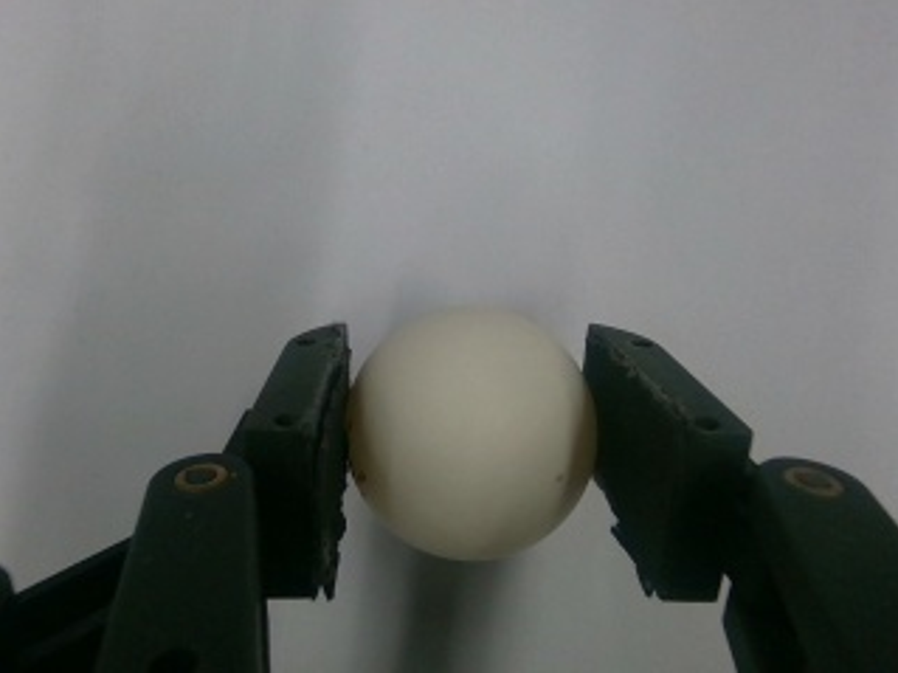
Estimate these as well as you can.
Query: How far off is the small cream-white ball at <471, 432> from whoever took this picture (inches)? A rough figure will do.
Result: 3 inches, roughly.
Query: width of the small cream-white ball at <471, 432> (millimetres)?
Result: Approximately 34 millimetres.
